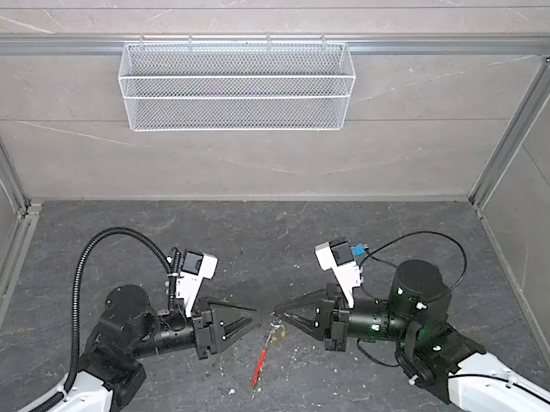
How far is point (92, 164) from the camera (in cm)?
117.3
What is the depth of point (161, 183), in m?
1.24
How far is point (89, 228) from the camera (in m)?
1.18
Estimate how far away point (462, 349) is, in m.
0.60
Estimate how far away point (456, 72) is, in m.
1.00
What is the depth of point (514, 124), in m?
1.07
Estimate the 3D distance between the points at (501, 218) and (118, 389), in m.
1.04
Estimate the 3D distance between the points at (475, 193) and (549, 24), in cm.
43.6
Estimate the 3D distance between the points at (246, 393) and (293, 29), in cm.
70.5
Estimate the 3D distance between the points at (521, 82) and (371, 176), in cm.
36.5
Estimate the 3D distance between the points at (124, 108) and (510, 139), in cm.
86.0
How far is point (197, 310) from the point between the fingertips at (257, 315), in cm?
10.0
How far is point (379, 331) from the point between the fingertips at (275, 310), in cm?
14.8
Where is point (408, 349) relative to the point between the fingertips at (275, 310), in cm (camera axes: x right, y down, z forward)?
16.6, 3.9, -7.8
